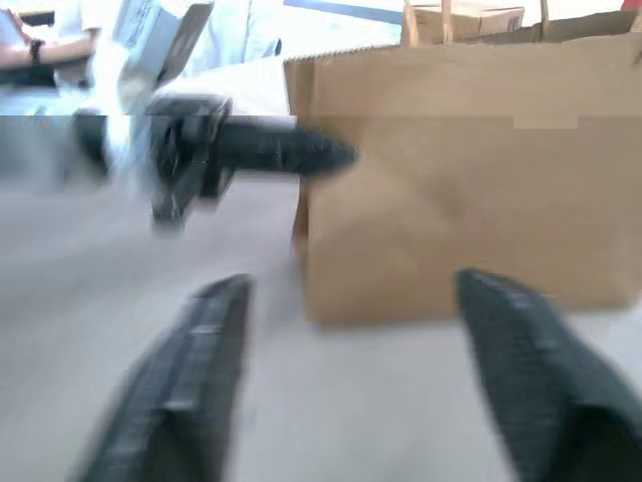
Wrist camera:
Input: is pixel (95, 127) more distant from the lens than pixel (168, 274)
Output: no
Input: Can you tell how far pixel (224, 284) is from the camera?
Output: roughly 9.6 centimeters
Input: Quick one: depth of pixel (394, 244)?
Output: roughly 20.5 centimeters
Input: Estimate the camera's range to pixel (230, 424).
Output: roughly 7.4 centimeters
Input: Find the distance between pixel (89, 125) and pixel (144, 369).
Output: roughly 17.6 centimeters
Input: How much farther into the scene does pixel (89, 125) lie than pixel (144, 369)?
Output: roughly 13.1 centimeters
